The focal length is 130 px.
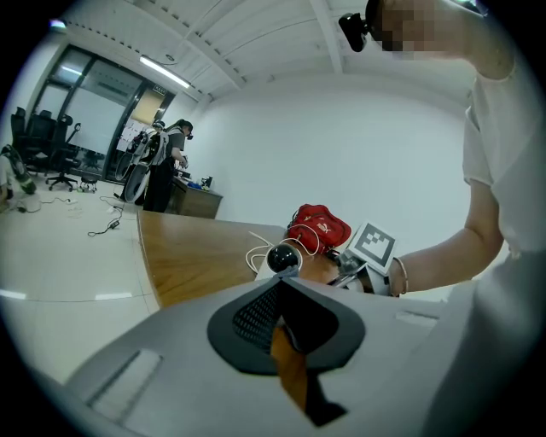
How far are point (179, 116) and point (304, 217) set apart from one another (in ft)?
12.538

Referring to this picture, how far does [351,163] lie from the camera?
3.057 ft

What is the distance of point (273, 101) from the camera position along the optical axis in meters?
1.403

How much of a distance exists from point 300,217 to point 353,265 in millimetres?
681

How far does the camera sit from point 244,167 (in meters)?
1.451

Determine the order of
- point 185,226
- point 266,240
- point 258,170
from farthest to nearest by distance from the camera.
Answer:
1. point 258,170
2. point 266,240
3. point 185,226

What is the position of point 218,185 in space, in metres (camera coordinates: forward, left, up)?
(1.625, 0.765, 0.419)

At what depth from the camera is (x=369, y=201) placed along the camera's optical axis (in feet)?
2.784

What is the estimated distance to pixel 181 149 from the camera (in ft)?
3.961

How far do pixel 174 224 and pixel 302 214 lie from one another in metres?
0.708

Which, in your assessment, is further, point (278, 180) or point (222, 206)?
point (222, 206)

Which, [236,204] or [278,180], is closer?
[278,180]

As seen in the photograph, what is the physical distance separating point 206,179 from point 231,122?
3.364ft

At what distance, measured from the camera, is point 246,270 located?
11.57 inches

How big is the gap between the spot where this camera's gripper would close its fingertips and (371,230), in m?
0.158

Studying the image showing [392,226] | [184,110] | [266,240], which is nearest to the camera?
[266,240]

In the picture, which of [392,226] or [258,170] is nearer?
[392,226]

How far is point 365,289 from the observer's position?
0.486 ft

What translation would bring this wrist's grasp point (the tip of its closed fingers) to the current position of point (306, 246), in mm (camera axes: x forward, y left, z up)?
(618, -173, -119)

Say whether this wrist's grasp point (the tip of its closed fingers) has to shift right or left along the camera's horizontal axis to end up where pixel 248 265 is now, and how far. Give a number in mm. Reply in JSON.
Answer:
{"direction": "left", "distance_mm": 79}

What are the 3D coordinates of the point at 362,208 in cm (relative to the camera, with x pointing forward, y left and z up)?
(87.1, -65.6, 6.1)

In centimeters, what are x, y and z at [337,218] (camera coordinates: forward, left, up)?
(83.1, -42.2, -1.5)

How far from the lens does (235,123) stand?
1.683 meters

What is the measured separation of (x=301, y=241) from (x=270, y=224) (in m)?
0.523

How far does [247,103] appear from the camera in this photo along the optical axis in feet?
5.364

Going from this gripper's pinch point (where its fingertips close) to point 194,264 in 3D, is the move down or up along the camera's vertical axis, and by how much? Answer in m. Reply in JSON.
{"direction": "down", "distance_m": 0.045}

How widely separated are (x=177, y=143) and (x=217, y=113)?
1.505m
